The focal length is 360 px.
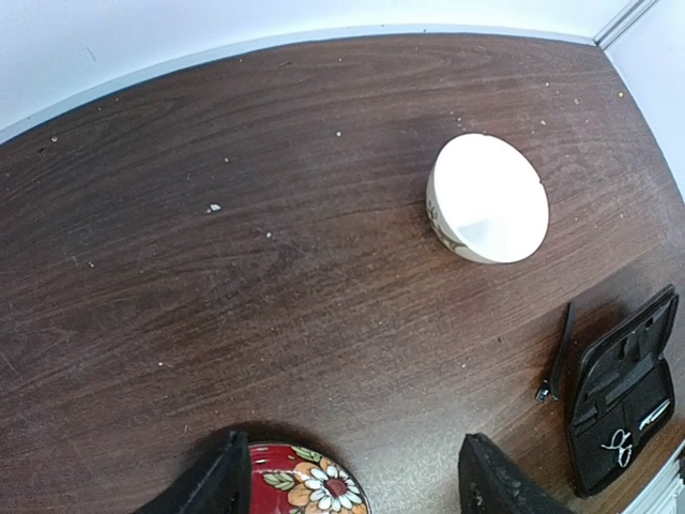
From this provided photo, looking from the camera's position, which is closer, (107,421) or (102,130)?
(107,421)

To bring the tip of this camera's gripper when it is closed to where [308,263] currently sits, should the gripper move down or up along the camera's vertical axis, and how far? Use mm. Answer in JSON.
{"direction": "up", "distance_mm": 56}

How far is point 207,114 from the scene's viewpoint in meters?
0.319

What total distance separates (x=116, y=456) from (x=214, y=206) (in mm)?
242

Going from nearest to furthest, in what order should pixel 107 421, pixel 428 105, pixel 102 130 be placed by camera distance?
pixel 107 421 < pixel 102 130 < pixel 428 105

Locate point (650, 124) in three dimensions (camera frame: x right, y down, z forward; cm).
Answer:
(56.9, -27.3, 48.7)

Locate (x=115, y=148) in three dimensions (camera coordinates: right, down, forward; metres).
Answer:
(-0.236, -0.119, 0.293)

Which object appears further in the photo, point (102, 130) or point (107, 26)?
point (102, 130)

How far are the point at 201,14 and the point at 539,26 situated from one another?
1.747 ft

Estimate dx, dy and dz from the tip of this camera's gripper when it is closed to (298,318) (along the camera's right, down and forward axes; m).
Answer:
(-0.046, -0.011, 0.203)

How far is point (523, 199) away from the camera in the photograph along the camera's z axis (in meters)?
0.308

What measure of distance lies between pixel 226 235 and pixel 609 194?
487 mm

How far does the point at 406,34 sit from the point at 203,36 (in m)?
0.248

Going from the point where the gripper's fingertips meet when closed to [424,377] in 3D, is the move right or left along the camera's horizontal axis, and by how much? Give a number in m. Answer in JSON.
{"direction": "right", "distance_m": 0.063}

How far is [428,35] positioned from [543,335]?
1.293 ft

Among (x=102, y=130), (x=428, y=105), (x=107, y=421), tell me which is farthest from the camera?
(x=428, y=105)

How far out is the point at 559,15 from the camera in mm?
443

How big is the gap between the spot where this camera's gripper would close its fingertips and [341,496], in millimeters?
216

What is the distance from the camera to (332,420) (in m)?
0.283

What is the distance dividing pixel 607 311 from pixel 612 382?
0.292 ft

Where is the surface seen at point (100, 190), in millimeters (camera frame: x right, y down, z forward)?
(-240, -74, 282)

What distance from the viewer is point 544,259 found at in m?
0.358

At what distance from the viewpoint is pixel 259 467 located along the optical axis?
0.830ft

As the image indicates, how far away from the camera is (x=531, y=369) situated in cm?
32.8

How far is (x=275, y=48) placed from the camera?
351 mm

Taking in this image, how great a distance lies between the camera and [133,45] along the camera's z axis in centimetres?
28.3

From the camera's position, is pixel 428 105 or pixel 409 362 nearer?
pixel 409 362
